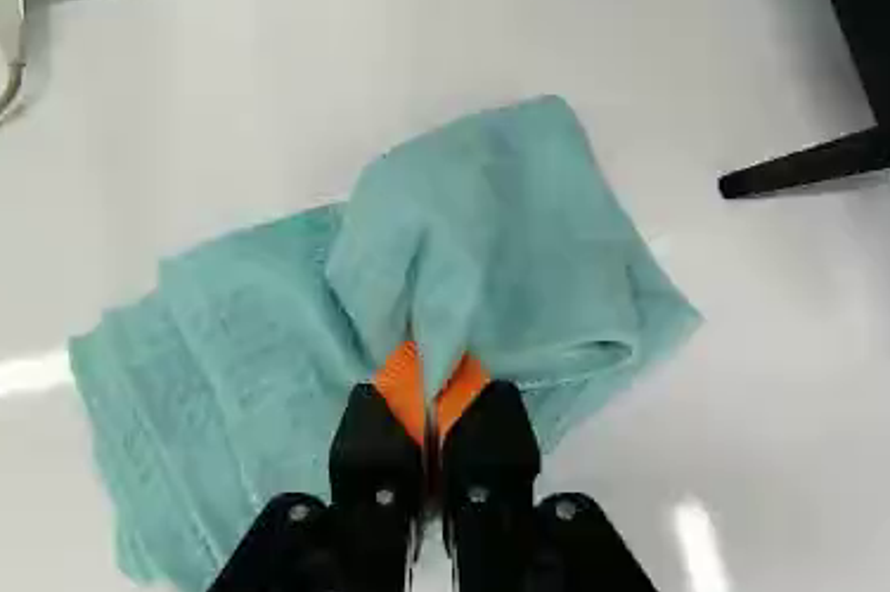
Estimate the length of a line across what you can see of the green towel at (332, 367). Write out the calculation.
True size ≈ 20.6 cm
Edge pixels: (105, 479), (628, 223)
Apparent size = √((628 - 105)² + (479 - 223)²) = 582 px
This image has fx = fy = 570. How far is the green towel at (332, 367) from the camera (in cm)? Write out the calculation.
Distance = focal length · true size / apparent size = 570 · 20.6 / 582 = 20.2 cm
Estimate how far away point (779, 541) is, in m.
0.221
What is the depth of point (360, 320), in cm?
19.7
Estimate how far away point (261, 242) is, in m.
0.209
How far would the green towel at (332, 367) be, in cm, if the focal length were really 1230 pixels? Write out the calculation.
Distance = focal length · true size / apparent size = 1230 · 20.6 / 582 = 43.5 cm
